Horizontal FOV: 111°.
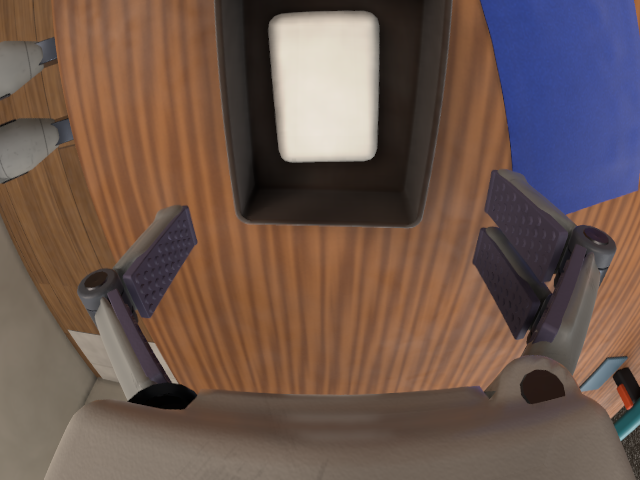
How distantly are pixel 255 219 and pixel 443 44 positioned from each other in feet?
0.458

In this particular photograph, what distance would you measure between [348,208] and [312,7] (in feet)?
0.402

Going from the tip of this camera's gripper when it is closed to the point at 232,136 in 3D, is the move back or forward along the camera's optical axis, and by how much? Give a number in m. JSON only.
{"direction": "forward", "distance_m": 0.033}

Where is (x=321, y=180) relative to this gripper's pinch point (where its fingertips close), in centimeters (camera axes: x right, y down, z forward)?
(-0.6, -3.2, 9.0)

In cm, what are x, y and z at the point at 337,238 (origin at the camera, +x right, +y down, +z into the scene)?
(1.3, -0.1, 25.0)

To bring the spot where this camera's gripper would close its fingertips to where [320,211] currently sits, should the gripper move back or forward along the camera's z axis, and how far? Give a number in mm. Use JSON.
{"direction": "forward", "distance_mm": 69}

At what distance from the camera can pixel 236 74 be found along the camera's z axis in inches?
6.24

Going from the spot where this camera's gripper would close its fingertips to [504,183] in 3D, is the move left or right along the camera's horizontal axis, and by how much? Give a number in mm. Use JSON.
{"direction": "right", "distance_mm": 60}

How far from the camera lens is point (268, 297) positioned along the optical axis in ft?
0.937

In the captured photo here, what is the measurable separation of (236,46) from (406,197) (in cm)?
13.9

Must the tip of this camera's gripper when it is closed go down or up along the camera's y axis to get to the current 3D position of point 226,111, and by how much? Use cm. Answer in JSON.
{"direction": "up", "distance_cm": 5.6}

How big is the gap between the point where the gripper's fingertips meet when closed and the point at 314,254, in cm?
13.1

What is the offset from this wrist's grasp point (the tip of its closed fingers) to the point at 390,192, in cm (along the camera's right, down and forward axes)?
(4.1, -2.4, 8.9)

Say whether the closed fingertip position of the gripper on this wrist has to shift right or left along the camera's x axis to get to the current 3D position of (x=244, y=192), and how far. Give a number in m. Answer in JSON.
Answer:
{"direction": "left", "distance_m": 0.052}

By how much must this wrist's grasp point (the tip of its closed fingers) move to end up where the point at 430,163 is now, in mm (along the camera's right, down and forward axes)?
(52, -33, 36)

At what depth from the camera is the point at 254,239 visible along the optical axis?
9.97 inches

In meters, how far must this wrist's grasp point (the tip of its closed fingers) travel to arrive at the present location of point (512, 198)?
0.066

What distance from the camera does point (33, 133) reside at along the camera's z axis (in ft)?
1.358

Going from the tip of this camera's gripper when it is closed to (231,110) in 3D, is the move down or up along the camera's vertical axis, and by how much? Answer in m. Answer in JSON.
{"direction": "up", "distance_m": 0.058}

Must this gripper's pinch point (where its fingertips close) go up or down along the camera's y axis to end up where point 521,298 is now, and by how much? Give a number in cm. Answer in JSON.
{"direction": "down", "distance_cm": 2.8}
